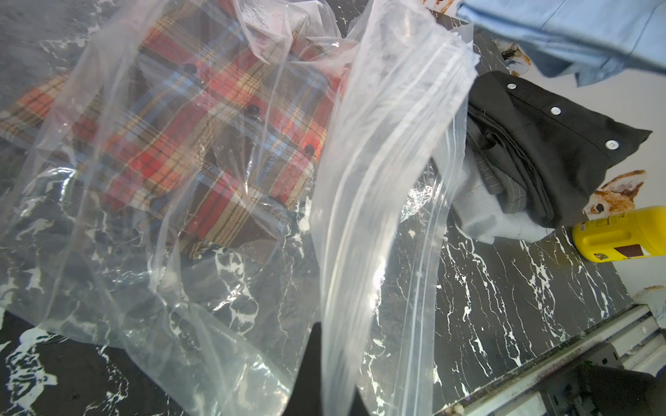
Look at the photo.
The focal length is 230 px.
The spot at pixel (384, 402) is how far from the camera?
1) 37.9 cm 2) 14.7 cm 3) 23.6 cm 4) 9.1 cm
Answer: 3
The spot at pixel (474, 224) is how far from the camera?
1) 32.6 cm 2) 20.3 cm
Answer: 1
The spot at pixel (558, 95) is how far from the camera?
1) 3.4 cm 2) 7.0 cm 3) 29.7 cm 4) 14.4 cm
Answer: 3
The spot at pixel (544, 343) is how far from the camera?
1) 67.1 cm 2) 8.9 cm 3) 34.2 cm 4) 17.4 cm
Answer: 3
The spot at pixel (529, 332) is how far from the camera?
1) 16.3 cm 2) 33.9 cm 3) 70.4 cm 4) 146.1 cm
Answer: 2
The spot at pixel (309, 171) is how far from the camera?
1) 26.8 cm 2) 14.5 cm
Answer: 1
